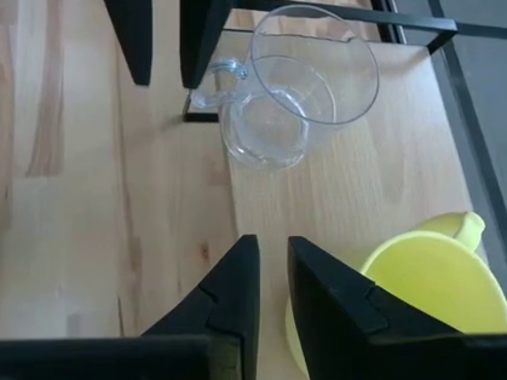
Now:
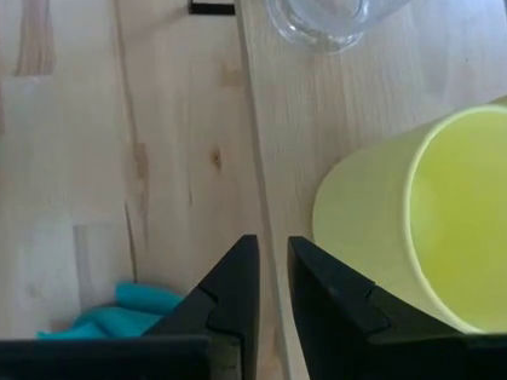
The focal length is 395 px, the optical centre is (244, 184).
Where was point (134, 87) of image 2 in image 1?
[132, 186]
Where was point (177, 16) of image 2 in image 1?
[173, 123]
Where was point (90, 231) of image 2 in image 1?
[83, 322]
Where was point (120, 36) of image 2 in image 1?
[122, 141]
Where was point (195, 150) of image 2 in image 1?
[185, 243]
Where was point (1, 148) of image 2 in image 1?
[7, 242]
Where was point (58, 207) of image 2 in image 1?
[55, 298]
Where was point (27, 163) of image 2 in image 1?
[29, 256]
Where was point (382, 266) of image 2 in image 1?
hidden
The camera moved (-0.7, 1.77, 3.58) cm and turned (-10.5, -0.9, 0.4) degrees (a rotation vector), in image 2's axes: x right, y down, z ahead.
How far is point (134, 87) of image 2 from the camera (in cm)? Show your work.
Same point in image 1: (132, 186)
Lens distortion: small
Corrected for the turn = (132, 186) rotated by (10.5, 0.9, -0.4) degrees = (137, 114)
Parallax in y = 114 - 87 = 27 px
Pixels from centre = 114 - 184 = -70 px
Depth = (focal length × move down - pixels from centre × move ahead) / parallax = (395 × 1.77 - (-70) × 3.58) / 27 = (699.15 - (-250.6)) / 27 = 949.75 / 27 = 35.2 cm
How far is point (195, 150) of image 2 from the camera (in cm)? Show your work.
Same point in image 1: (185, 243)
Lens distortion: small
Corrected for the turn = (185, 243) rotated by (10.5, 0.9, -0.4) degrees = (192, 171)
Parallax in y = 171 - 150 = 21 px
Pixels from centre = 171 - 184 = -13 px
Depth = (focal length × move down - pixels from centre × move ahead) / parallax = (395 × 1.77 - (-13) × 3.58) / 21 = (699.15 - (-46.54)) / 21 = 745.69 / 21 = 35.5 cm
